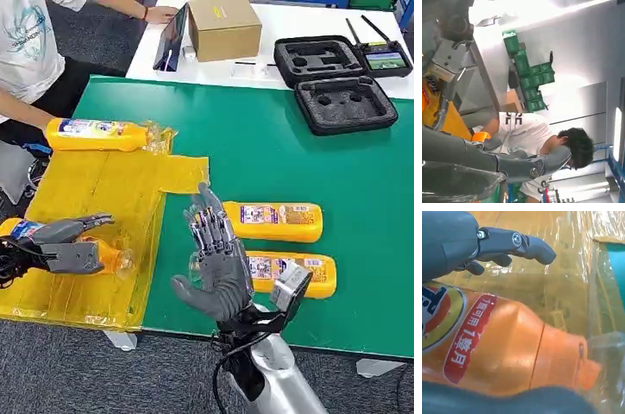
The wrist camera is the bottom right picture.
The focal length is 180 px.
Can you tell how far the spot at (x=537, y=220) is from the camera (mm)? 286 millimeters
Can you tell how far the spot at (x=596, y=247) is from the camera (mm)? 239 millimeters
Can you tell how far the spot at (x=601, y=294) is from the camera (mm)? 193 millimeters
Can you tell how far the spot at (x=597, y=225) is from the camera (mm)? 271 millimeters
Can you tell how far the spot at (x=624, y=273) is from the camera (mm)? 211 millimeters
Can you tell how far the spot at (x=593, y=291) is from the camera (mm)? 196 millimeters
